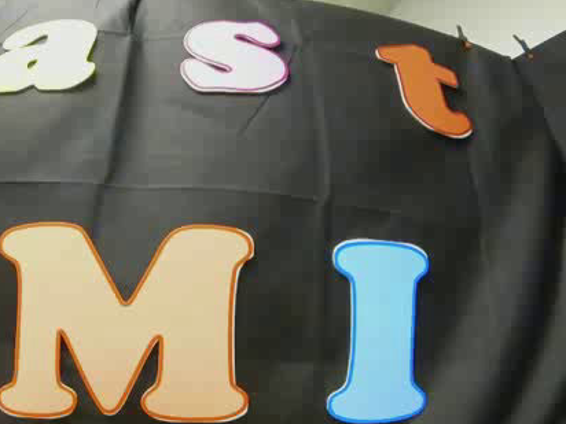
Depth of the point at (164, 378) from the viewer? Round it. Don't use digits.
fifty-seven centimetres
I'm trying to figure out if the point at (337, 14) or the point at (419, 213) is closer to the camera. Which?
the point at (419, 213)
Work out which of the point at (52, 306) and the point at (517, 290) is closer to the camera.
the point at (52, 306)
